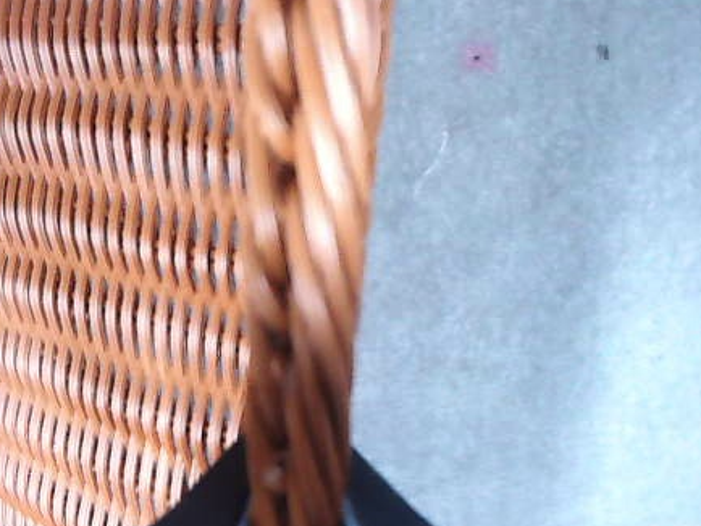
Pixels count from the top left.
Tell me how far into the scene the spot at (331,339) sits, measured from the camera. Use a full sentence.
From the viewpoint of this photo, the spot at (331,339) is 0.090 m away.
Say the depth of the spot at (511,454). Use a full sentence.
Along the camera's viewing axis, the spot at (511,454) is 0.253 m out.
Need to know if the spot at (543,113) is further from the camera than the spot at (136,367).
yes
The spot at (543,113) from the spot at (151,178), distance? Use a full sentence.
The direct distance between the spot at (543,113) and the spot at (151,178) works out to 0.135 m.
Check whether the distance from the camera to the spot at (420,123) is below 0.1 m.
no
